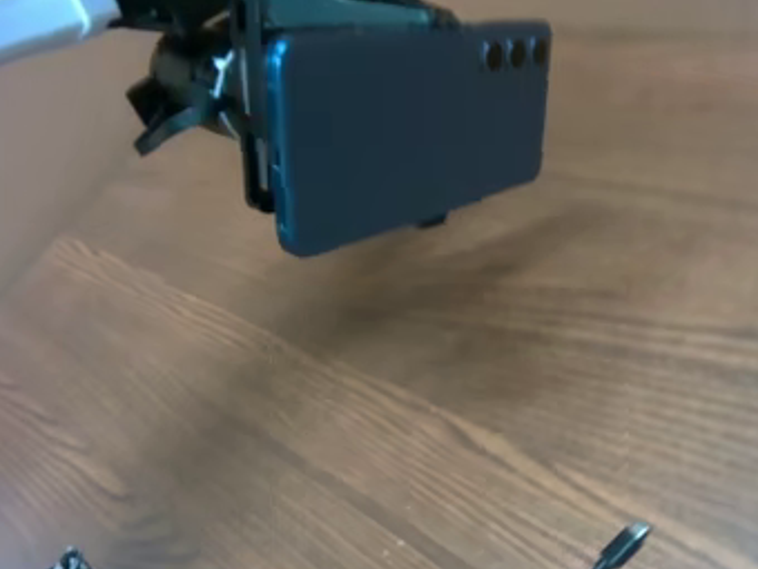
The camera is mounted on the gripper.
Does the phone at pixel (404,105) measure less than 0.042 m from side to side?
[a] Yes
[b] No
[b] No
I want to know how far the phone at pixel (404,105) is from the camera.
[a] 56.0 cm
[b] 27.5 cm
[b] 27.5 cm
